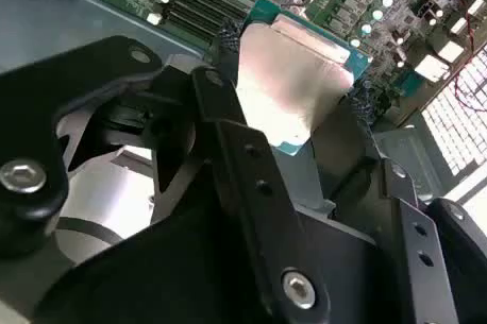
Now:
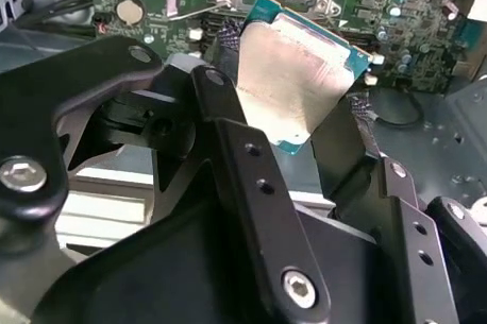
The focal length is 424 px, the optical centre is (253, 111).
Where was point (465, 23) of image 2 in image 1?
[408, 74]
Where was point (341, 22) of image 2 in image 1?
hidden
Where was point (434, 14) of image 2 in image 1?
[385, 57]
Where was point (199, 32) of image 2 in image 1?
out of view
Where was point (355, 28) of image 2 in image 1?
hidden
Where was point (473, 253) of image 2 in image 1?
on the gripper
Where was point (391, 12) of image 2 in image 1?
[352, 42]
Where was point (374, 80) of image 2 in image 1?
hidden
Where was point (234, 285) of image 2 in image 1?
on the gripper
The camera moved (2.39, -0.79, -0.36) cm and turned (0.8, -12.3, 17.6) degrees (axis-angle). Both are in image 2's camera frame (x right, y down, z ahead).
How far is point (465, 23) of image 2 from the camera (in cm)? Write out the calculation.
Match in image 1: (408, 74)
Lens distortion: small
Without the rotation = (408, 74) rotated by (-0.8, 12.3, -17.6) degrees = (499, 12)
Disparity in x = 499 - 465 = 34 px
Pixels from centre = 499 - 253 = 246 px
Depth = (focal length × move right - pixels from centre × move ahead) / disparity = (424 × 2.39 - 246 × (-0.36)) / 34 = (1013.36 - (-88.56)) / 34 = 1101.92 / 34 = 32.4 cm
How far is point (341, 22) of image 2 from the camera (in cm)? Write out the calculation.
Match in image 1: hidden, so can't triangulate
Estimated depth ≈ 33.8 cm
